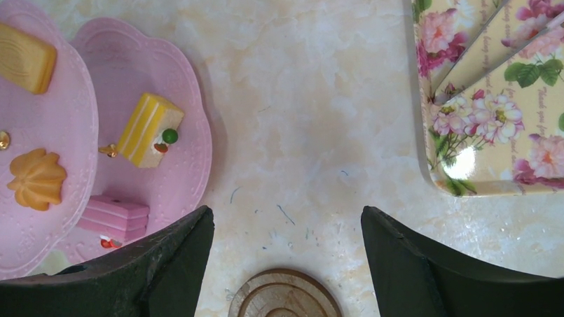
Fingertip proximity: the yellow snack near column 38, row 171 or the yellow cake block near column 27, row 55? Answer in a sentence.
From the fingertips, the nearer of the yellow snack near column 38, row 171 and the yellow cake block near column 27, row 55 is the yellow snack.
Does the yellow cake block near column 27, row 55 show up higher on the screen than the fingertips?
Yes.
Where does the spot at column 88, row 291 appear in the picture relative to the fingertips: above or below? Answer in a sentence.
In the picture, the spot at column 88, row 291 is below the fingertips.
